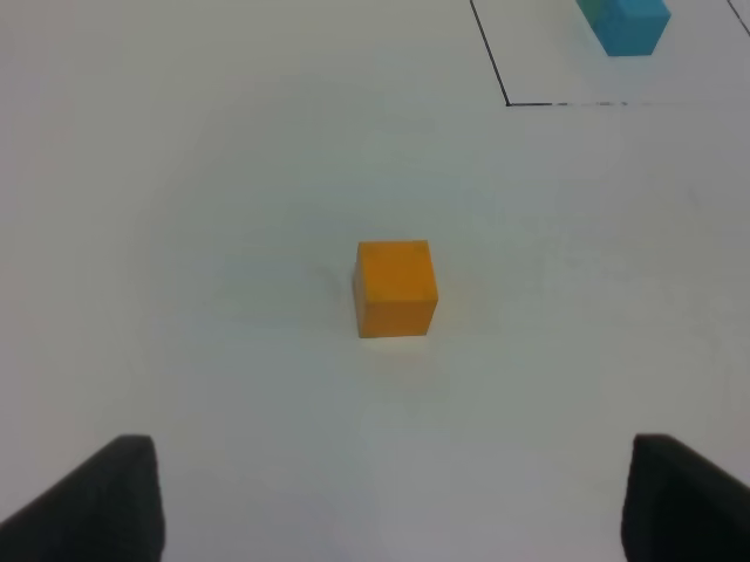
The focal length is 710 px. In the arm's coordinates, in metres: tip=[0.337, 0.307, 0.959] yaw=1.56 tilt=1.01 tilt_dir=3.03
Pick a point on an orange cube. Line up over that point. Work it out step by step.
Orange cube: pixel (397, 289)
Spot straight below the gripper: below the picture
Offset right in the picture ~ 0.035 m
Offset up in the picture ~ 0.156 m
Picture right, in the arm's axes = (cos(yaw), sin(yaw)) = (cos(1.56), sin(1.56)) = (0.011, 1.000)
Picture up, in the arm's axes = (-sin(yaw), cos(yaw)) = (-1.000, 0.011)
Move = offset right * picture right + offset up * picture up = 0.035 * (0.011, 1.000) + 0.156 * (-1.000, 0.011) = (-0.156, 0.037) m
New position = tip + move = (0.337, 0.307) + (-0.156, 0.037) = (0.181, 0.344) m
Distance to move = sqrt((-0.156)**2 + 0.037**2) = 0.160 m
Lined up already (within 0.02 m)? 0.160 >= 0.02, so no
